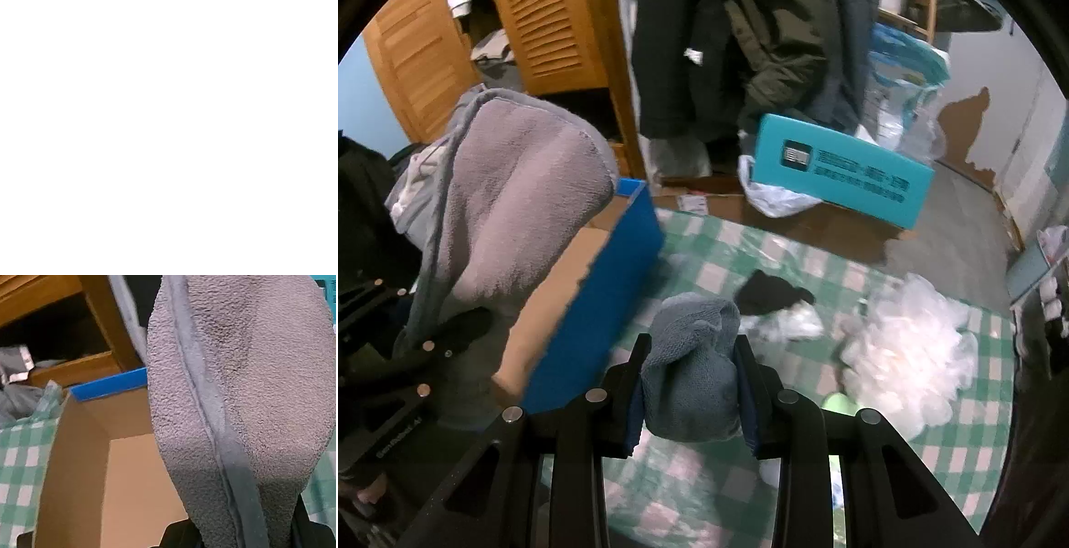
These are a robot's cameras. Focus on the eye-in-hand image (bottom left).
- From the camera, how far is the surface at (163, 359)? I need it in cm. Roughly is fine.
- The surface at (163, 359) sits about 9 centimeters away.
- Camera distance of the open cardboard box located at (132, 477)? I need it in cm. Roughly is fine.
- 38 centimeters.
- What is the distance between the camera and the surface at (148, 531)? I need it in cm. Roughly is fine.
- It's roughly 33 centimeters from the lens.
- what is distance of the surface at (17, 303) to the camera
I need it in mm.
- Roughly 719 millimeters from the viewpoint.
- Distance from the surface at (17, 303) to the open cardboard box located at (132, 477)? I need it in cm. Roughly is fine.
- About 64 centimeters, straight-line.
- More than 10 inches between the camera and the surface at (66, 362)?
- yes
